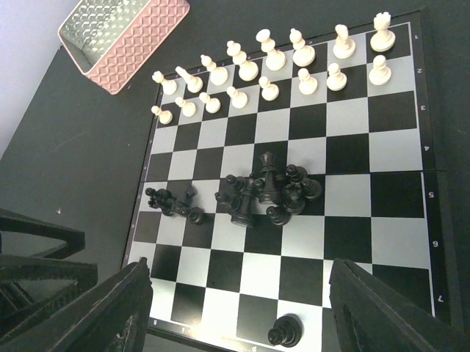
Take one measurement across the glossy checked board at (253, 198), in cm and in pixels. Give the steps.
Real size ≈ 27.2 cm
Edges: (133, 216), (442, 171)
Apparent size = √((442 − 133)² + (216 − 171)²) = 312 px
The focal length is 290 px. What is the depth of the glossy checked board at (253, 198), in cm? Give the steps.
Depth = focal length × real size ÷ apparent size = 290 × 27.2 ÷ 312 = 25.3 cm
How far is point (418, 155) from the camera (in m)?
0.196
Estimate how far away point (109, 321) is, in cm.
6.6
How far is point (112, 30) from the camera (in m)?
0.489
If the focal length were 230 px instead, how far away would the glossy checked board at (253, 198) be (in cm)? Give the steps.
Depth = focal length × real size ÷ apparent size = 230 × 27.2 ÷ 312 = 20.1 cm
